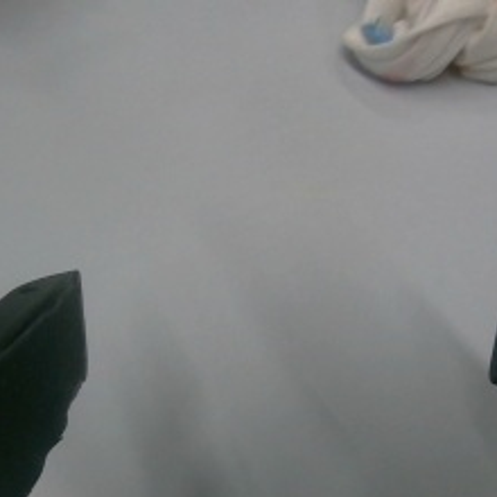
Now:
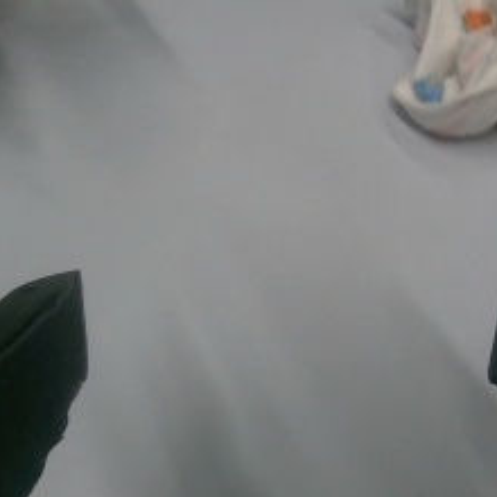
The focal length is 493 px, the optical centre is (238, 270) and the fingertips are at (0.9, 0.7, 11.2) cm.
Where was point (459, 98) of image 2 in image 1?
[408, 36]
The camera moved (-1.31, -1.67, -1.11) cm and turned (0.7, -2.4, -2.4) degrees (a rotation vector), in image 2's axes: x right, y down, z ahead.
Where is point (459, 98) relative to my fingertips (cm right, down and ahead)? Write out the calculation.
In image 1: (408, 36)
Lens distortion: small
Corrected for the turn = (408, 36) rotated by (-0.7, 2.4, 2.4) degrees = (440, 48)
Parallax in y = 48 - 98 = -50 px
Pixels from centre = 48 - 270 = -222 px
Depth = (focal length * move down - pixels from centre * move ahead) / parallax = (493 * (-1.67) - (-222) * (-1.11)) / (-50) = (-823.31 - 246.42) / (-50) = -1069.73 / (-50) = 21.4 cm
Right of the camera = (x - centre x) * depth / focal length = (459 - 238) * 21.4 / 493 = 9.6 cm
Down from the camera = (y - centre y) * depth / focal length = (98 - 270) * 21.4 / 493 = -7.5 cm
From the fingertips = (right, down, depth) - fingertips = (9.6, -7.5, 21.4) - (0.9, 0.7, 11.2) = (8.7, -8.2, 10.2) cm
Between the fingers? no
